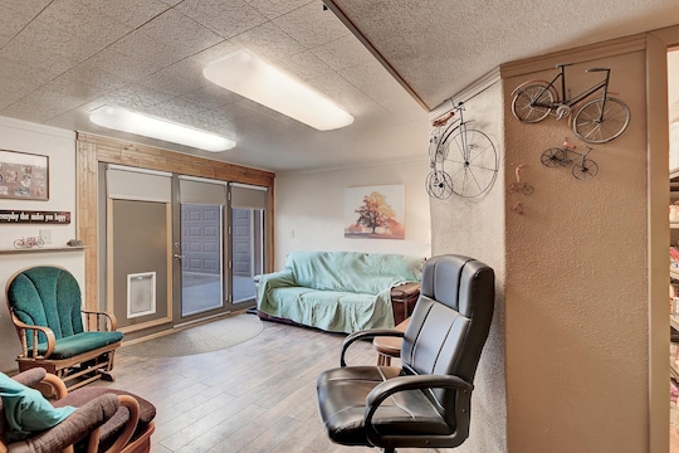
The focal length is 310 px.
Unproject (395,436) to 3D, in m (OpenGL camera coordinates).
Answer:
(0.23, -0.86, -1.28)

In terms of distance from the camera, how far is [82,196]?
321 centimetres

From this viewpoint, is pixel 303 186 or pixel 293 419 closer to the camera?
pixel 293 419

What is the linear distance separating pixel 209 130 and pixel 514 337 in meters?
3.08

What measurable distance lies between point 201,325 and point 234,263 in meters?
1.21

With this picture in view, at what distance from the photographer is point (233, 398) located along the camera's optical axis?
8.05ft

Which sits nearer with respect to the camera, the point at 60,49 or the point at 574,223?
the point at 574,223

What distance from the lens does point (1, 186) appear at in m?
2.67

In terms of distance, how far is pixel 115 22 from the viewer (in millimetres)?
1462

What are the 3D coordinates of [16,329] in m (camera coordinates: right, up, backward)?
(-2.81, -0.89, -2.60)

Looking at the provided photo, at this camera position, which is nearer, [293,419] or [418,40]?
[418,40]

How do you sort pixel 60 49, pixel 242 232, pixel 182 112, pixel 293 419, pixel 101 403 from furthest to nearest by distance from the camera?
pixel 242 232 → pixel 182 112 → pixel 293 419 → pixel 60 49 → pixel 101 403

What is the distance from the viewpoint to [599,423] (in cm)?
132

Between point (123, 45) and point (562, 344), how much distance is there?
102 inches

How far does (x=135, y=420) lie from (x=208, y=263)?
3747 millimetres

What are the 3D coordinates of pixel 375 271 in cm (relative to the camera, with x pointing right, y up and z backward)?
(50, -65, -455)

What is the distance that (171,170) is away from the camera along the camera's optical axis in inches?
158

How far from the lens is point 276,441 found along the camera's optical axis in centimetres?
198

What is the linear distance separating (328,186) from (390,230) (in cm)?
131

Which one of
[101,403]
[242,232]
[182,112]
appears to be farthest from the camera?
[242,232]

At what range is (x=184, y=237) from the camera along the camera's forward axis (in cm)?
433

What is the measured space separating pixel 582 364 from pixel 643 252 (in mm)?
512

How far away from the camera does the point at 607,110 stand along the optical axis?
1.35 m
